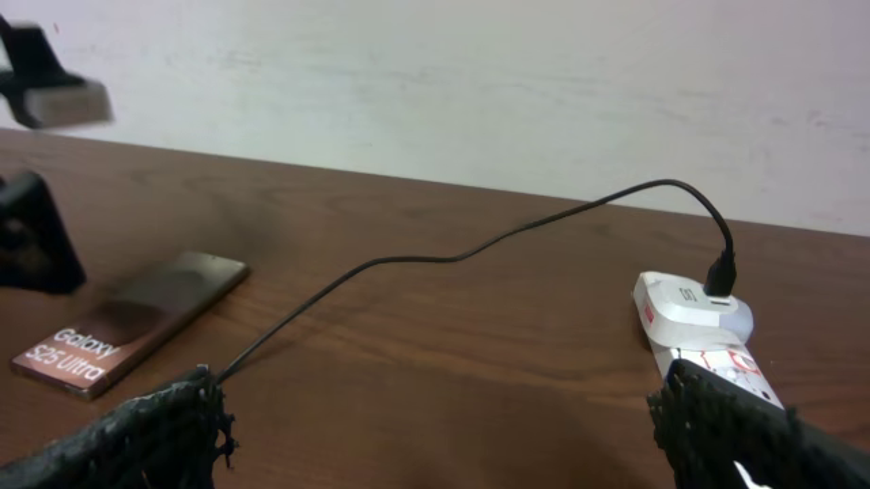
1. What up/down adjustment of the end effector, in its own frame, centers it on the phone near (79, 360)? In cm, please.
down 13.3
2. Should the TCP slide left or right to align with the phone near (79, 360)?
left
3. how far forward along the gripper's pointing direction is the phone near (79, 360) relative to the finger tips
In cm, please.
17.2
